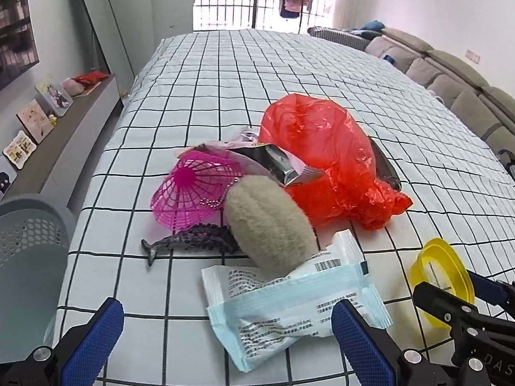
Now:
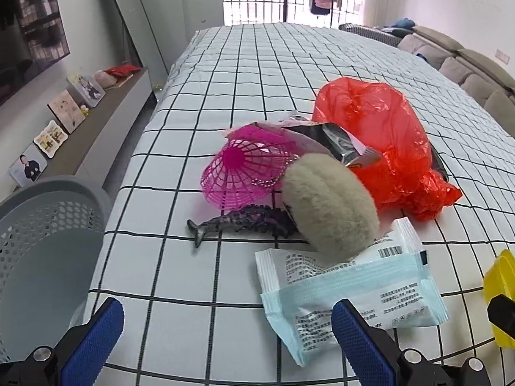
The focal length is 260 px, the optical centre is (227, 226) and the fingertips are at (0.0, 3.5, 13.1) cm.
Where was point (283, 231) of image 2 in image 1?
[229, 248]
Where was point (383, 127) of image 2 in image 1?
[326, 144]
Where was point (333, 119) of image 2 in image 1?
[278, 137]
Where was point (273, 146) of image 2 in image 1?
[220, 166]
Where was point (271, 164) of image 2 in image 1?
[219, 183]
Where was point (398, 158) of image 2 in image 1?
[341, 174]
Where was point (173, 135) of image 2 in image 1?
[131, 153]
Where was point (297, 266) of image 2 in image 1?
[237, 282]
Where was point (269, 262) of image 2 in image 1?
[214, 278]
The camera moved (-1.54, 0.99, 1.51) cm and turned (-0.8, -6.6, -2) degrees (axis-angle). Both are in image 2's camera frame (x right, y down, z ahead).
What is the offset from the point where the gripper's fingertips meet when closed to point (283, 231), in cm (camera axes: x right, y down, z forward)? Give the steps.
Same point in image 1: (229, 248)
Lens distortion: small
Corrected for the turn = (229, 248) rotated by (0.8, 6.6, 2) degrees = (258, 245)
Disparity in x = 258 − 283 = -25 px
Pixels from centre = 258 − 227 = 31 px
Depth = (focal length × move right − pixels from centre × move ahead) / disparity = (260 × (-1.54) − 31 × 1.51) / (-25) = (-400.4 − 46.81) / (-25) = -447.21 / (-25) = 17.9 cm
Right of the camera = (x − centre x) × depth / focal length = (283 − 227) × 17.9 / 260 = 3.9 cm
Down from the camera = (y − centre y) × depth / focal length = (231 − 226) × 17.9 / 260 = 0.3 cm
Offset = (right, down, depth) − fingertips = (3.9, 0.3, 17.9) − (0.0, 3.5, 13.1) = (3.9, -3.2, 4.8) cm
Between the fingers? no
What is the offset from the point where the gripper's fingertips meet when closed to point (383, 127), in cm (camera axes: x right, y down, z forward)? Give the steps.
Same point in image 1: (326, 144)
Lens distortion: too large to triangulate
Depth ≈ 14.3 cm
Right of the camera ≈ 10.6 cm
Down from the camera ≈ -6.8 cm
Offset = (right, down, depth) − fingertips = (10.6, -6.8, 14.3) − (0.0, 3.5, 13.1) = (10.6, -10.3, 1.2) cm
Between the fingers? no
